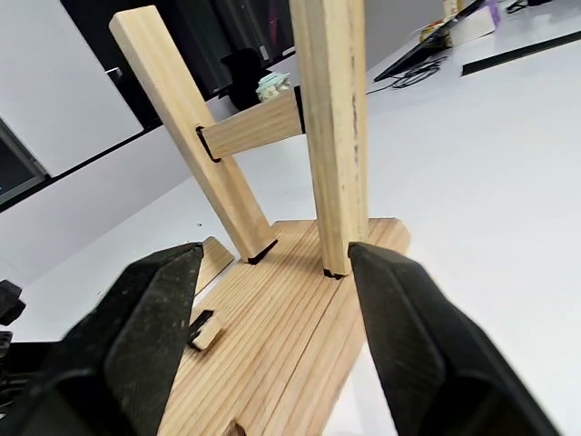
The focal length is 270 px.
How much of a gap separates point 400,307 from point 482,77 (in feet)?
1.797

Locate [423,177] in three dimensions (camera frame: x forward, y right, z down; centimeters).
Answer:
(27.7, 14.2, -5.7)

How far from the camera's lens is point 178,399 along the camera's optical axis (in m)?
0.163

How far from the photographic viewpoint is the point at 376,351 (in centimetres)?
8.0

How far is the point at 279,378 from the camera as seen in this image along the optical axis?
144 millimetres

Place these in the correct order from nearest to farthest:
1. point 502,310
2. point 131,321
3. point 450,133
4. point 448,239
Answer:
point 131,321 < point 502,310 < point 448,239 < point 450,133

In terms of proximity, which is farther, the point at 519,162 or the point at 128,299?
the point at 519,162

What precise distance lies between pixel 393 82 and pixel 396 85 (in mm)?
58

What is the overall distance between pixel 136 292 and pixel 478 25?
0.970 metres

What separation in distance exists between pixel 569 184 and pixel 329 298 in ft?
0.601

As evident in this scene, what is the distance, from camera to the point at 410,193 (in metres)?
0.266

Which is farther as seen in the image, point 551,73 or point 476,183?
point 551,73

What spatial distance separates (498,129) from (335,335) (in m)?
0.291

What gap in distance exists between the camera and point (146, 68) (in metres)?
0.205

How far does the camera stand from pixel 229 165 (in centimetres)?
23.6

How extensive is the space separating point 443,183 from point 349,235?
14.6 cm

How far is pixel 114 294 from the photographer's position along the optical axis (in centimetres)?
6.6

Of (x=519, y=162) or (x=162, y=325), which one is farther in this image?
(x=519, y=162)

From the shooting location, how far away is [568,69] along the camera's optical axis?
12.88 inches

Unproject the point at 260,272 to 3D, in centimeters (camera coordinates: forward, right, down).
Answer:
(23.3, -1.8, 3.2)

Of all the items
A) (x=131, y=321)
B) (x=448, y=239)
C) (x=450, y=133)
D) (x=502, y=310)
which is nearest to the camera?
(x=131, y=321)

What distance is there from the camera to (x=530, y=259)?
0.156 metres

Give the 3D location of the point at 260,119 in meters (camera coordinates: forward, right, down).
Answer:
(0.175, -0.014, -0.073)
